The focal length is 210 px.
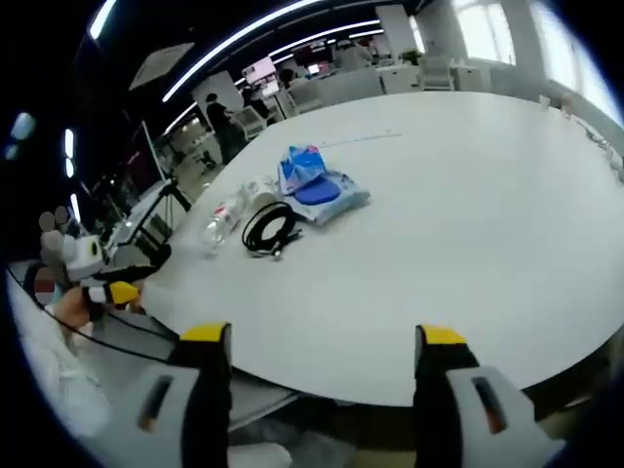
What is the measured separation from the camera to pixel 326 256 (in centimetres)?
28.7

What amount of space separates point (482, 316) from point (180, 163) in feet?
19.684

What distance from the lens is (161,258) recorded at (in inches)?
18.28

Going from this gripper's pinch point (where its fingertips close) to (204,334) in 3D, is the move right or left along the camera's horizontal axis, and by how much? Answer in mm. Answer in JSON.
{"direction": "left", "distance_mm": 74}

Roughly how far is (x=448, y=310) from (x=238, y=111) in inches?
136.14

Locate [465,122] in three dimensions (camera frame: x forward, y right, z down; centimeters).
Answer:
(42.6, 43.3, -34.5)

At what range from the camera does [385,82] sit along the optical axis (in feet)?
7.220

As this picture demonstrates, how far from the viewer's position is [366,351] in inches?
7.24

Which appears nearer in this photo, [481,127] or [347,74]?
[481,127]

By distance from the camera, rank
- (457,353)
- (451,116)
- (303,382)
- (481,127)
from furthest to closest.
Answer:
(451,116) > (481,127) > (303,382) > (457,353)

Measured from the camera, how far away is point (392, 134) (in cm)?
48.5

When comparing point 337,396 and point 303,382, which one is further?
point 303,382

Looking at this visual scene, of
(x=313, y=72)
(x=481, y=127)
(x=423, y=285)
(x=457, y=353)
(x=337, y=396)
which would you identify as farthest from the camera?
(x=313, y=72)

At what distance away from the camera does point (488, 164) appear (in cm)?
28.9

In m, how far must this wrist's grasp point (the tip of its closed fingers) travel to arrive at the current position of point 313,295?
0.128

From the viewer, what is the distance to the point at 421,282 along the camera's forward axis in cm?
21.1

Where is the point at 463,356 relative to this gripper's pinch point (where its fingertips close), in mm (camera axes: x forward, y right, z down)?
(-65, 52, -2)

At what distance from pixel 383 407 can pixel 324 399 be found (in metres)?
0.064

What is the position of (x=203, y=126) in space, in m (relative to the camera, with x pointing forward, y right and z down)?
(4.101, -3.087, -2.893)

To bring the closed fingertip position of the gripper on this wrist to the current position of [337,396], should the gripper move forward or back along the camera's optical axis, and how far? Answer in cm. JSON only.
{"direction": "forward", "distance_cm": 3.1}

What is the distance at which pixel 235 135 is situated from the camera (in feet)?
10.125

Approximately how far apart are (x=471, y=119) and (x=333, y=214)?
0.574 m

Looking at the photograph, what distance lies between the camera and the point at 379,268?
0.245m

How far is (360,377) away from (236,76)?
20.203 feet

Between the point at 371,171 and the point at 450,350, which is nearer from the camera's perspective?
the point at 450,350

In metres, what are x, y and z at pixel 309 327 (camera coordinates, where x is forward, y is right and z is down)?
(0.224, -0.014, 0.107)

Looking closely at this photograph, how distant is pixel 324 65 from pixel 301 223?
343.4 cm
